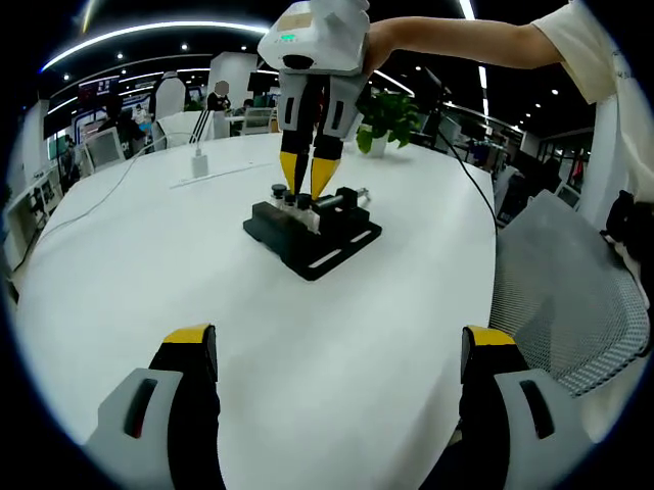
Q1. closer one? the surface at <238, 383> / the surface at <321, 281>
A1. surface at <238, 383>

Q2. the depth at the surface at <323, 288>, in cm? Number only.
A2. 21

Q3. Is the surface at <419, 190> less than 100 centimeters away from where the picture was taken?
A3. yes

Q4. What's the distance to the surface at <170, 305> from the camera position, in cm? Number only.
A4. 15

